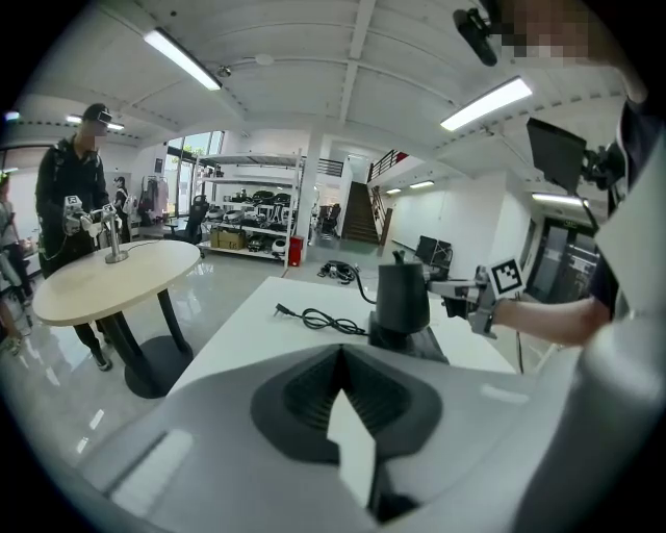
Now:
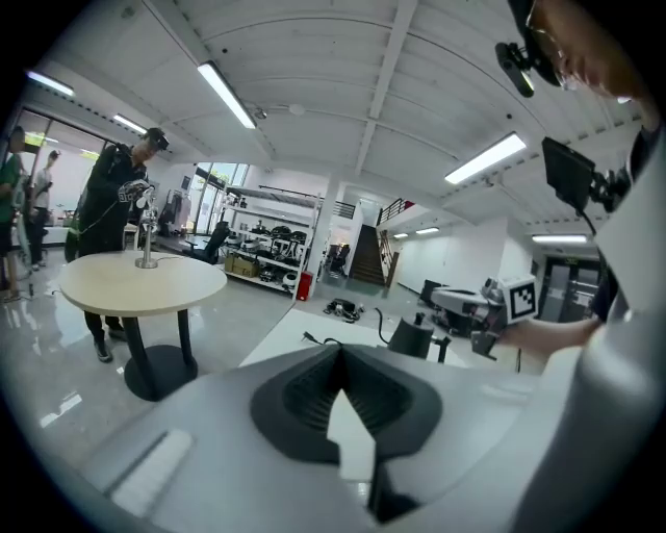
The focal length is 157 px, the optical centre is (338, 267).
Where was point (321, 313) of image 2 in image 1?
[314, 278]
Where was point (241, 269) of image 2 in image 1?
[227, 242]
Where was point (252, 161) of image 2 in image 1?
[225, 127]
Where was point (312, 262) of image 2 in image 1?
[301, 225]
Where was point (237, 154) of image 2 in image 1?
[207, 122]
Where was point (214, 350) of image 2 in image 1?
[209, 330]
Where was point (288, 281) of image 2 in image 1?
[278, 248]
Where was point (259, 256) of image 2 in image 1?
[244, 226]
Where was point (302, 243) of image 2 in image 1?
[287, 205]
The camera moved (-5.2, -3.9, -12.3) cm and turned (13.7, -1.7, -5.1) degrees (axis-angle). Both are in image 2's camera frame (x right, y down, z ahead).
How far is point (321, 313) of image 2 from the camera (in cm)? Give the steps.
Match in image 1: (314, 278)
Lens distortion: small
Without the rotation = (314, 278) rotated by (-13.7, 1.7, 5.1) degrees = (315, 315)
Disparity in x = 315 - 321 = -6 px, too small to triangulate
Estimated depth ~ 257.5 cm
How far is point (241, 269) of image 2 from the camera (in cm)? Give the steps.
Match in image 1: (227, 242)
Lens distortion: too large to triangulate
Estimated depth ~ 270.5 cm
